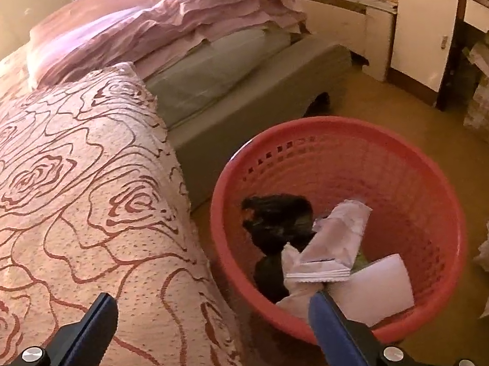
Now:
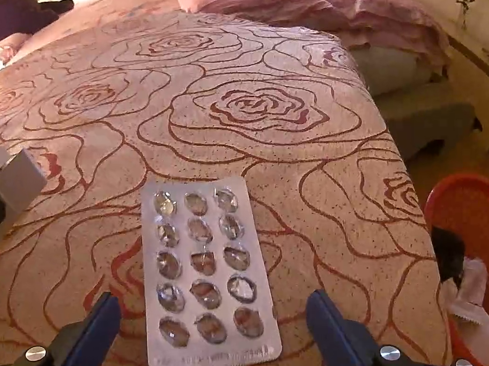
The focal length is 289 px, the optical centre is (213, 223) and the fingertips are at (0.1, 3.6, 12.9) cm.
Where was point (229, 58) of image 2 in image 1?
[22, 142]
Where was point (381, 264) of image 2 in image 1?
[99, 282]
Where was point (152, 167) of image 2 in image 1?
out of view
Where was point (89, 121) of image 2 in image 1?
out of view
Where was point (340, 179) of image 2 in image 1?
[73, 218]
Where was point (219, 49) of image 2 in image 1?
[18, 135]
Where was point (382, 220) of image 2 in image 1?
[102, 240]
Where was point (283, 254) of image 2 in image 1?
[31, 301]
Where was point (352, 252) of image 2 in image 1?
[76, 281]
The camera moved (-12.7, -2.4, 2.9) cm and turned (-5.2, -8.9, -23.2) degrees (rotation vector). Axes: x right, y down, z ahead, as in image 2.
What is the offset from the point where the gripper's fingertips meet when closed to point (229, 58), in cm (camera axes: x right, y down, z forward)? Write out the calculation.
Match in image 1: (22, 142)
Lens distortion: too large to triangulate
Estimated depth ~ 23.9 cm
Right of the camera ~ 1.5 cm
Down from the camera ~ -15.5 cm
From the fingertips = (right, down, depth) - fingertips = (1.5, -15.5, 23.9) - (0.1, 3.6, 12.9) = (1.4, -19.1, 11.0) cm
Between the fingers? no
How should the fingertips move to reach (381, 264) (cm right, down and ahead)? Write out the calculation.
Match in image 1: (99, 282)
Lens distortion: too large to triangulate
Estimated depth ~ 12.5 cm
Right of the camera ~ 8.4 cm
Down from the camera ~ 2.1 cm
From the fingertips = (right, down, depth) - fingertips = (8.4, 2.1, 12.5) - (0.1, 3.6, 12.9) = (8.3, -1.5, -0.4) cm
Between the fingers? no
